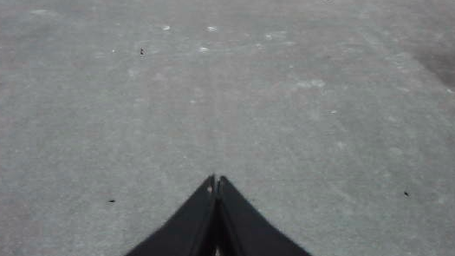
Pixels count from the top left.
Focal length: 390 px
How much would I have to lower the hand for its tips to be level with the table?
114 millimeters.
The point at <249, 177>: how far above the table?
0 millimeters.
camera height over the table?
210 millimeters.
